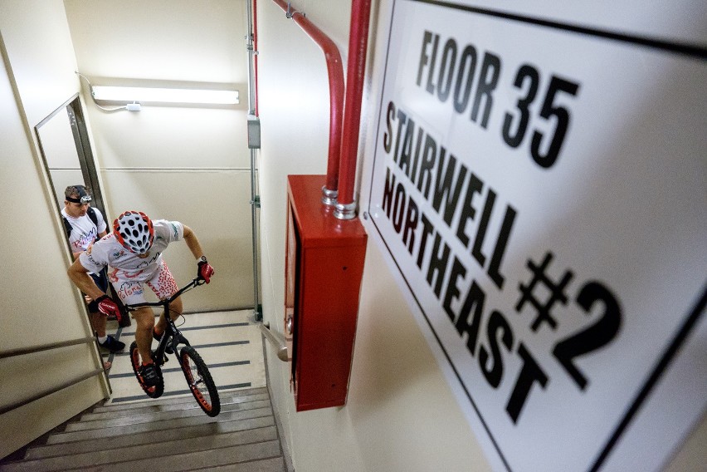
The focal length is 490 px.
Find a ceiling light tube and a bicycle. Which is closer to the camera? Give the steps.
Ceiling light tube: pixel (165, 95), depth: about 434.6 cm
Bicycle: pixel (183, 359), depth: about 347.2 cm
Compare the depths: 347.2 < 434.6
Answer: bicycle
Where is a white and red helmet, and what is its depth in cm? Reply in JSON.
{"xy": [134, 231], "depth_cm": 276.3}
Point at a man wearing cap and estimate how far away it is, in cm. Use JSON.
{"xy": [80, 242], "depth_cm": 383.0}
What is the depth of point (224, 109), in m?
4.668
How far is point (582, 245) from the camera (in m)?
0.911
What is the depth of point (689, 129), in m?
0.824
